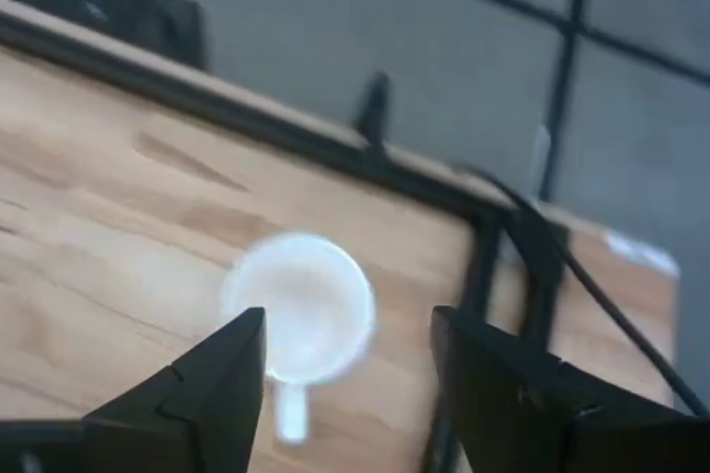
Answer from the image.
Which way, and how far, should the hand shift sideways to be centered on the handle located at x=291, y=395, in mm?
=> left by 22 mm
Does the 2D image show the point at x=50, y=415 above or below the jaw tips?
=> below
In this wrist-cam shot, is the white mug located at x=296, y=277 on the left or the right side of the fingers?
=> left
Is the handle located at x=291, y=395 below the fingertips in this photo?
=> yes
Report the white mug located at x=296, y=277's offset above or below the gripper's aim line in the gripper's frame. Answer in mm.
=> down by 67 mm
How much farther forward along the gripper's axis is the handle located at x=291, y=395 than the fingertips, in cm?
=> 18.0 cm
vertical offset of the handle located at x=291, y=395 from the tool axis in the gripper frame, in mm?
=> down by 167 mm
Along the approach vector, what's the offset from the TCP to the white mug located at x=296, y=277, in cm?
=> 17.0 cm
